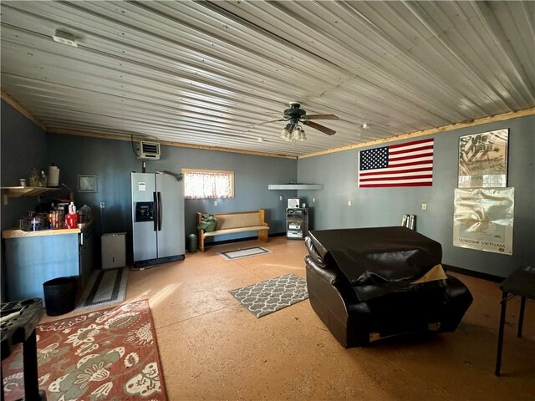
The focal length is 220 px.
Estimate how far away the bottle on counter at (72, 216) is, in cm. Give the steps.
Endpoints: (71, 201), (71, 228)
Physical span: about 36.8 cm
Apparent span = 228 - 201 = 27 px
Depth = focal length * physical span / apparent span = 220 * 36.8 / 27 = 299.9 cm
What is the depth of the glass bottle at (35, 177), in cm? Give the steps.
Endpoints: (34, 167), (34, 186)
Physical span: about 27.1 cm
Apparent span = 186 - 167 = 19 px
Depth = focal length * physical span / apparent span = 220 * 27.1 / 19 = 313.8 cm
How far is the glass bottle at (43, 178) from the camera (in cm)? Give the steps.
Endpoints: (43, 170), (43, 187)
Physical span: about 25.3 cm
Apparent span = 187 - 170 = 17 px
Depth = focal length * physical span / apparent span = 220 * 25.3 / 17 = 327.4 cm
